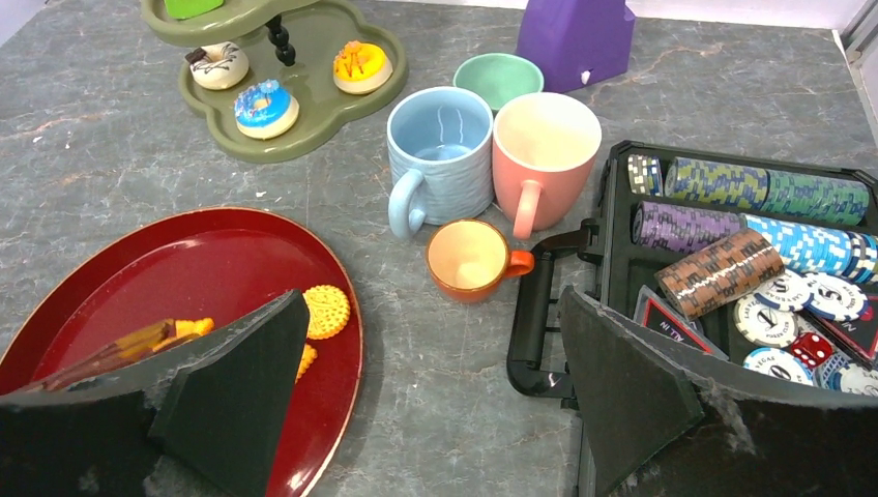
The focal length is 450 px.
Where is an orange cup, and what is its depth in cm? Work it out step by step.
Location: (470, 260)
Opposite edges: (434, 280), (503, 238)
Size in pixels = √((503 − 434)² + (280 − 238)²) = 81 px
Actual size ≈ 6.4 cm
Distance from the camera = focal length × actual size ÷ size in pixels = 450 × 6.4 ÷ 81 = 35.6 cm
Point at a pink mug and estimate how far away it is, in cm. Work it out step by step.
Location: (544, 145)
Opposite edges: (546, 92), (546, 228)
Size in pixels = 228 − 92 = 136 px
Actual size ≈ 11.1 cm
Distance from the camera = focal length × actual size ÷ size in pixels = 450 × 11.1 ÷ 136 = 36.7 cm
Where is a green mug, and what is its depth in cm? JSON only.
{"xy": [498, 78], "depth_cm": 46.9}
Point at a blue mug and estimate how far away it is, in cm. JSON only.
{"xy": [439, 145], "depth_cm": 43.9}
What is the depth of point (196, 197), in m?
0.470
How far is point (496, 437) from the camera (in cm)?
33.1
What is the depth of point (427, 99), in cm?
40.3
